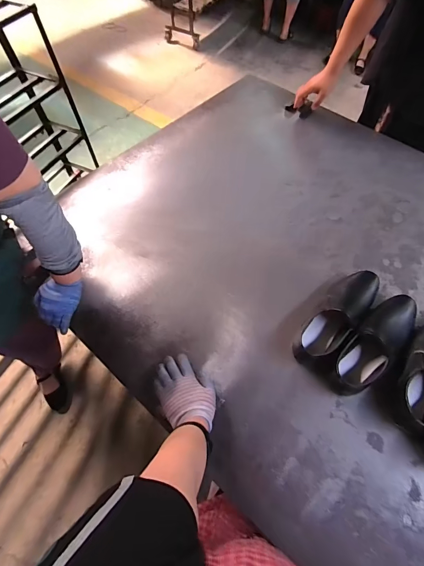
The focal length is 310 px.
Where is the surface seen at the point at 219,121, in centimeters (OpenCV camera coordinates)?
(2.9, -60.8, 112.2)

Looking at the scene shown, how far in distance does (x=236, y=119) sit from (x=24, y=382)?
139.3 centimetres

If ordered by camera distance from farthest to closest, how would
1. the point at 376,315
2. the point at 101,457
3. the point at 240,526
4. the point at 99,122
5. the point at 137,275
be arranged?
the point at 99,122, the point at 101,457, the point at 137,275, the point at 376,315, the point at 240,526

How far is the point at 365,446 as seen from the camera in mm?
633

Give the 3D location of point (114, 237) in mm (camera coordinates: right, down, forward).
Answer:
(-267, -128, 857)

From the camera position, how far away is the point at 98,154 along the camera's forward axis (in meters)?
2.065

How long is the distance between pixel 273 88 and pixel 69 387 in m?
1.503

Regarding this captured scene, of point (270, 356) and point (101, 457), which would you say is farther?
point (101, 457)

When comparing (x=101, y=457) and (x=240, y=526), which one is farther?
(x=101, y=457)

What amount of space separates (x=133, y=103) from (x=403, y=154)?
6.387 feet

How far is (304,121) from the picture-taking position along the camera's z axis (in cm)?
113.6

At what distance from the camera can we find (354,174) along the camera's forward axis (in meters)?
1.000

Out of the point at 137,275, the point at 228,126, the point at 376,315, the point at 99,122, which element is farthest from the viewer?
the point at 99,122

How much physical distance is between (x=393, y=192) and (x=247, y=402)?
0.807 metres

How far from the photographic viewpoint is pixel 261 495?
0.601m

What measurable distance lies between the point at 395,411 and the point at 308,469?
21.0cm

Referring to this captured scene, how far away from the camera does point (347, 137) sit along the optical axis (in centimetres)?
109.8

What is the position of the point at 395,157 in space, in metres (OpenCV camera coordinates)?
(0.636, -0.435, 1.019)

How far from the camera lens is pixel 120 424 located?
1367 millimetres

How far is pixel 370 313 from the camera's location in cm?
70.6

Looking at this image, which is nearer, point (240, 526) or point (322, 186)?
point (240, 526)

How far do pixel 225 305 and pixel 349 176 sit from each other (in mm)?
629

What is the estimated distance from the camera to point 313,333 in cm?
72.4
